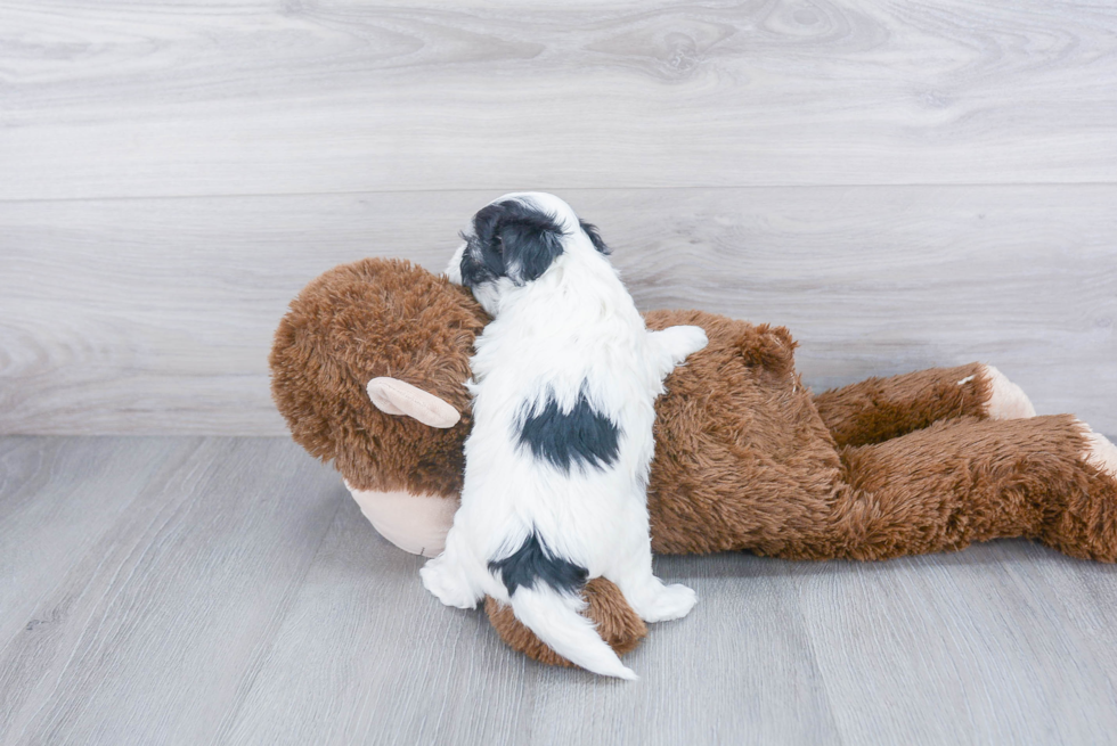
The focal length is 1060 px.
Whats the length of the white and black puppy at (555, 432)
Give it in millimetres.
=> 280 millimetres.
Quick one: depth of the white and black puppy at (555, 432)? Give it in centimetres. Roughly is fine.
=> 61 centimetres.
